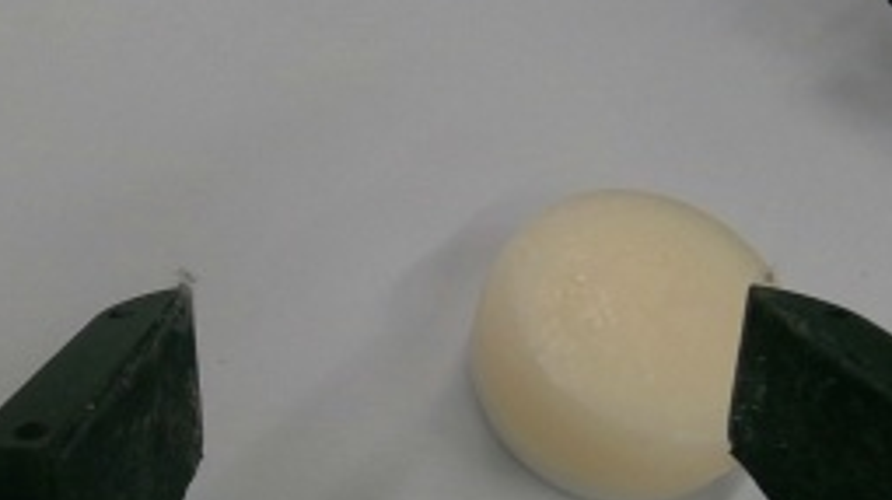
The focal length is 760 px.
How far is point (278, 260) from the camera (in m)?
0.193
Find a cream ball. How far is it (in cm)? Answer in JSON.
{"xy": [613, 340], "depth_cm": 14.7}
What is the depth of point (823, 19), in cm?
26.6
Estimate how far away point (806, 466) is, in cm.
8.5
